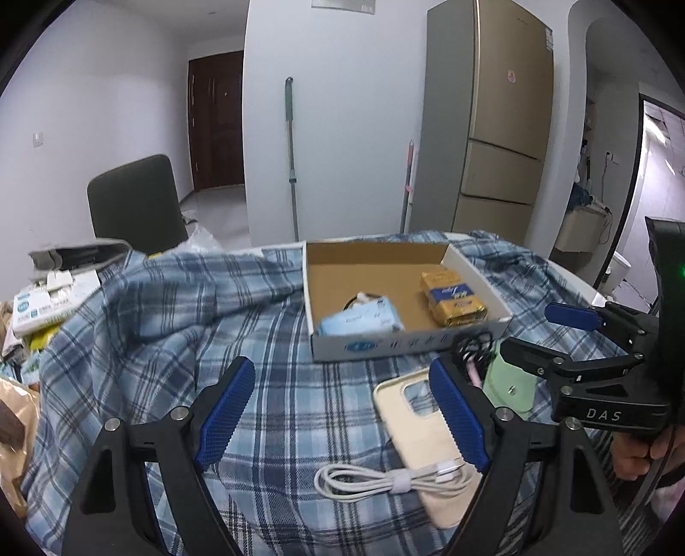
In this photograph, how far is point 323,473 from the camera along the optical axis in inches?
5.88

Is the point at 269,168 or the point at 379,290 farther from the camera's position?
the point at 269,168

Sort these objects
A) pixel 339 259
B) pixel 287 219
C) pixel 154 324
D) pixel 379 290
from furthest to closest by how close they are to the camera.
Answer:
pixel 287 219, pixel 339 259, pixel 379 290, pixel 154 324

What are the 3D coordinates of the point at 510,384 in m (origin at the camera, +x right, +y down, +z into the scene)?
(0.172, 0.098, 0.216)

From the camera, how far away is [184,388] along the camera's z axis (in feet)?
0.64

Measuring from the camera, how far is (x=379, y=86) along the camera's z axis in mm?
1057

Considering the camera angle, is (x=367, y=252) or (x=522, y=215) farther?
(x=522, y=215)

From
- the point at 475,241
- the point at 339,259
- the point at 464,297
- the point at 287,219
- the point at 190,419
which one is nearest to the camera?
the point at 190,419

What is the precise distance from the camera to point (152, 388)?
0.590 feet

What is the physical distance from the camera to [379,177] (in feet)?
4.48

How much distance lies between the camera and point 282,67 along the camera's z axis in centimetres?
91.8

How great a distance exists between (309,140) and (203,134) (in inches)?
117.28

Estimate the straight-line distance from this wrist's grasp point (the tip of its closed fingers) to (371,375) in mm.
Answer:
131

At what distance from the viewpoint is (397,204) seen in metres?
1.48

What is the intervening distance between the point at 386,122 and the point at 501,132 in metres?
0.61

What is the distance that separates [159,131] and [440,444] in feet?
11.38

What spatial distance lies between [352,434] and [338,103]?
4.534 ft

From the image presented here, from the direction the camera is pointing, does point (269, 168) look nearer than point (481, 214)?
No

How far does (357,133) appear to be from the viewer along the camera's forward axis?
47.23 inches

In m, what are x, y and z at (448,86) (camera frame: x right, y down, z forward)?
(0.492, -0.936, 0.872)

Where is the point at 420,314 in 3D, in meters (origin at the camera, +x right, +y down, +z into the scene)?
(0.099, 0.033, 0.322)

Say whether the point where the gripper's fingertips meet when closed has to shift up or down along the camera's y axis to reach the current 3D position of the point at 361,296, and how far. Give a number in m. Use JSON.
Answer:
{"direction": "up", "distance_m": 0.026}

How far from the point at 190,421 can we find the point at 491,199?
1.29m

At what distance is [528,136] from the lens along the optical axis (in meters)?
0.83

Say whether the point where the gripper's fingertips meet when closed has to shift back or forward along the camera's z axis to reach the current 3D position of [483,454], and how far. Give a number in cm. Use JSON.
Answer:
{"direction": "back", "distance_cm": 7.3}

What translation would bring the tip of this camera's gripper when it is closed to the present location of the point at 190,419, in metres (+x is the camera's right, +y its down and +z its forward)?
(-0.049, 0.008, -0.063)

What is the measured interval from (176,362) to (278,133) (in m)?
1.26
